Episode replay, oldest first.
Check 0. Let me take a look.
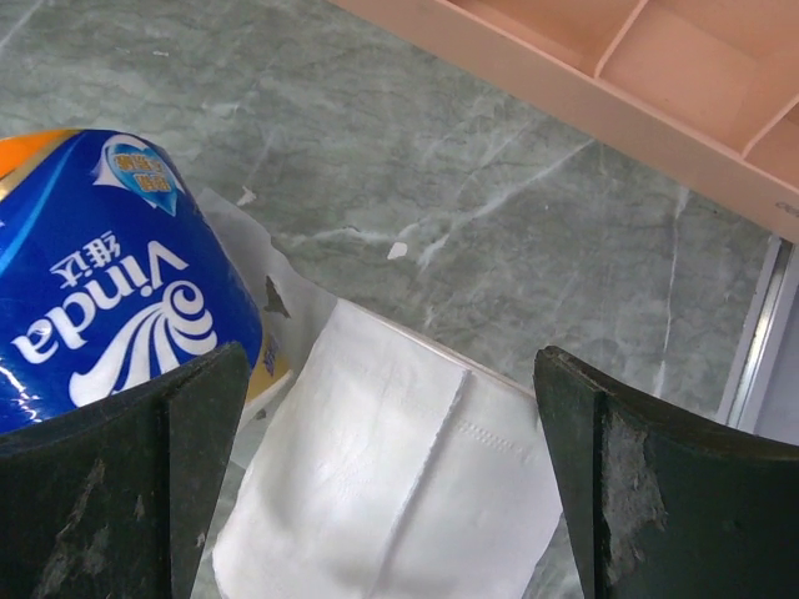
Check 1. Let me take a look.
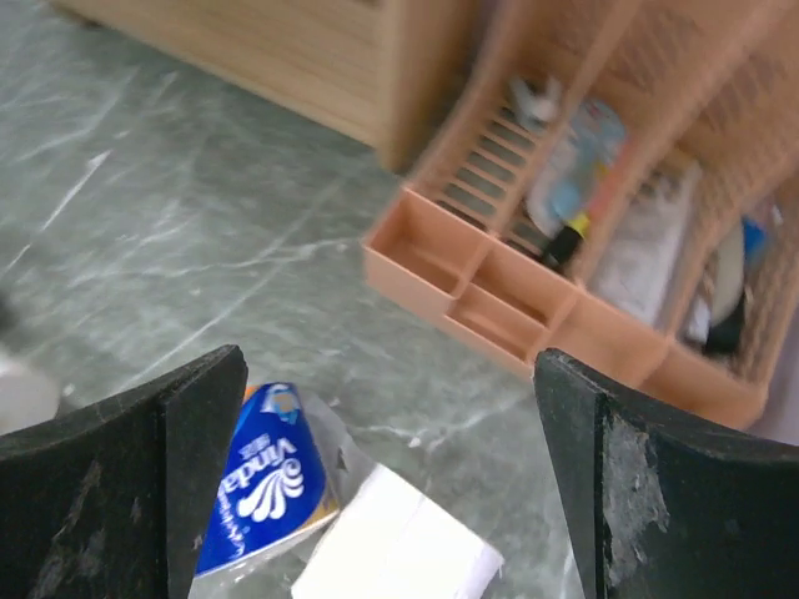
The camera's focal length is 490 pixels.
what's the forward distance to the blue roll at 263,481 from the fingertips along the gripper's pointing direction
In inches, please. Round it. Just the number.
1

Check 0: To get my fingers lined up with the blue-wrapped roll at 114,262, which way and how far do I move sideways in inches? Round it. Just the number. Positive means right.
-3

